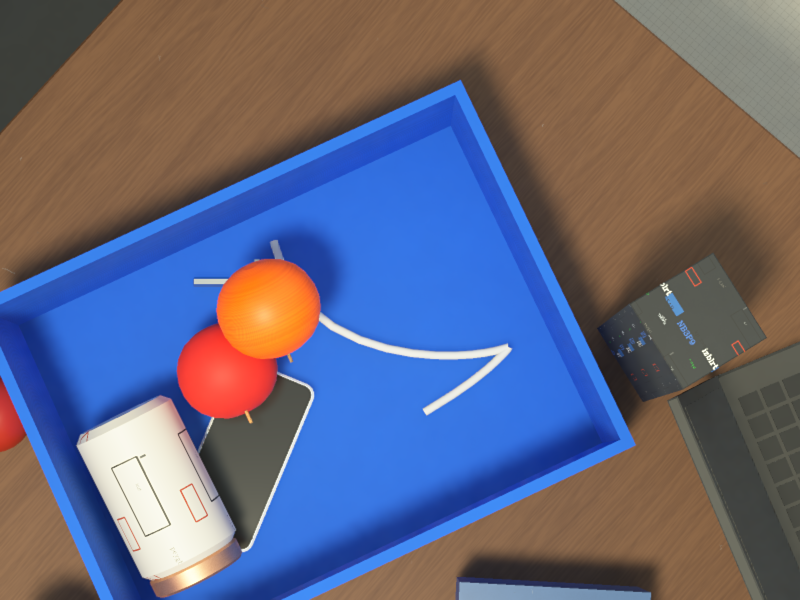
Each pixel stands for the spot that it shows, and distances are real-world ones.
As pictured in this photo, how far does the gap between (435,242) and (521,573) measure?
27.3cm

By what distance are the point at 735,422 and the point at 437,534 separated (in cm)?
27.0

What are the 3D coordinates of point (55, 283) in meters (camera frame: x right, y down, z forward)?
(-0.257, -0.012, 1.321)

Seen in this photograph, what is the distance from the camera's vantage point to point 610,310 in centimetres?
142.3

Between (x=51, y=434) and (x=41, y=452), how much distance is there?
0.163 feet

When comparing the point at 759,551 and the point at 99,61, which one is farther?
the point at 99,61

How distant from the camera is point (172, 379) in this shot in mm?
1414

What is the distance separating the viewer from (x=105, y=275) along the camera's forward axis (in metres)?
1.381

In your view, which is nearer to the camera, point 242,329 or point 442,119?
point 242,329

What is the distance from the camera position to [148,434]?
131.7 cm

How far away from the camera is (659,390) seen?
130.8 cm

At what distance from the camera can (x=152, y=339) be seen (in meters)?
1.417

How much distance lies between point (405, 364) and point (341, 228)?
12.1cm

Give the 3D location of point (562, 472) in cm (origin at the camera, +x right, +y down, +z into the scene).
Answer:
(11.9, 12.6, 129.1)

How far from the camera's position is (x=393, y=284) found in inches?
55.98

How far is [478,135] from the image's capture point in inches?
51.79

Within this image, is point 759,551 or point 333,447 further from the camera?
point 333,447
